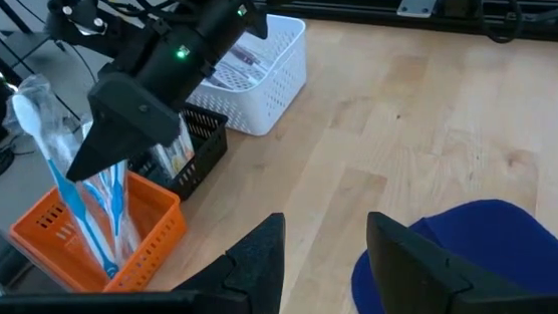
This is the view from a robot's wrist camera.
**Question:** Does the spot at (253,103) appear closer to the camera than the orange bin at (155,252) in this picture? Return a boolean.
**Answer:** False

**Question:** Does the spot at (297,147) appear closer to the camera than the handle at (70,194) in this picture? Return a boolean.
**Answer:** False

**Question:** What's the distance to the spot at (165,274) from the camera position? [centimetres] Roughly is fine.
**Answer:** 33 cm.

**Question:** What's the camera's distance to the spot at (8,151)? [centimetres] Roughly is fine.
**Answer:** 193 cm.

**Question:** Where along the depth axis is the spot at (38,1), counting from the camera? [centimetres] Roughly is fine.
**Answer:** 317 cm.

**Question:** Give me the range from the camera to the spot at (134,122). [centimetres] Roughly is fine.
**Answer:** 21 cm.

